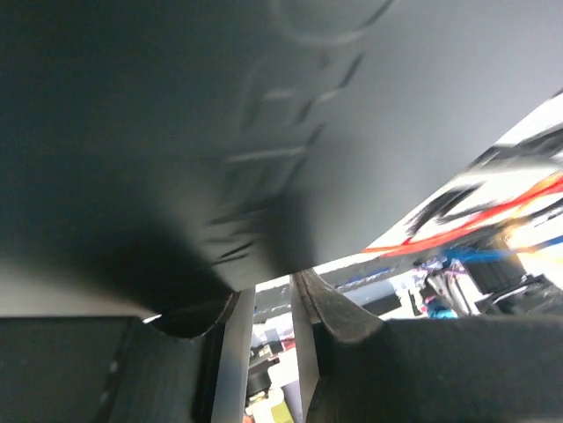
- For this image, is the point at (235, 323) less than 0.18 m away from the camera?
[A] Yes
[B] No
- [A] Yes
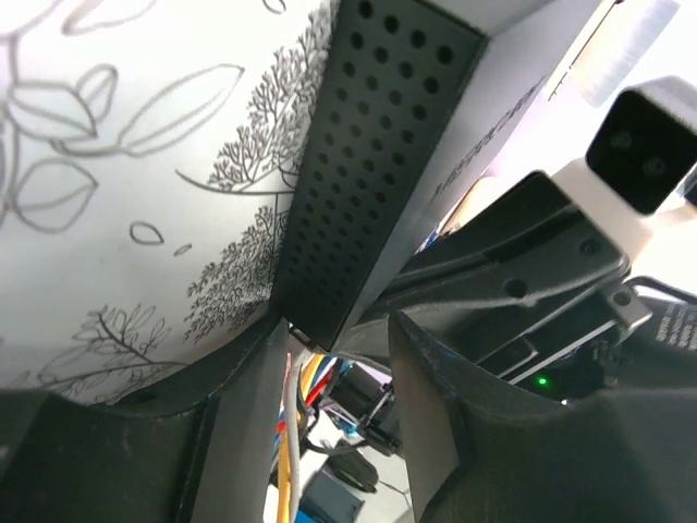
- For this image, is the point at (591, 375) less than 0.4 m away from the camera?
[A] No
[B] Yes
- [B] Yes
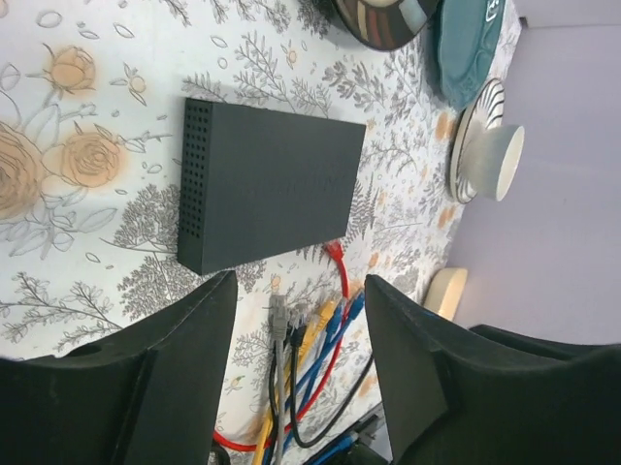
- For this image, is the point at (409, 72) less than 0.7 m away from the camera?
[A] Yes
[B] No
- [A] Yes
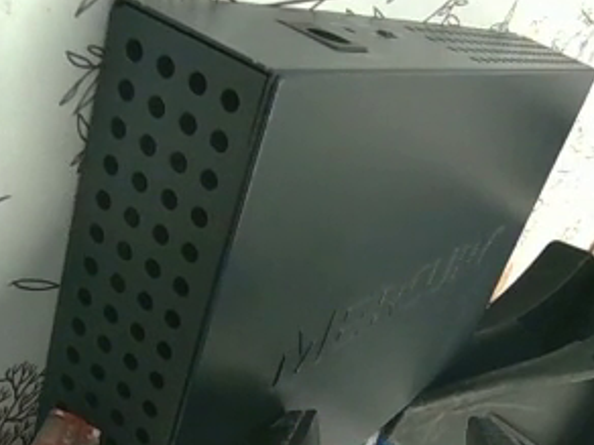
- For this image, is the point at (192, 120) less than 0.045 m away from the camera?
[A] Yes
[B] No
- [B] No
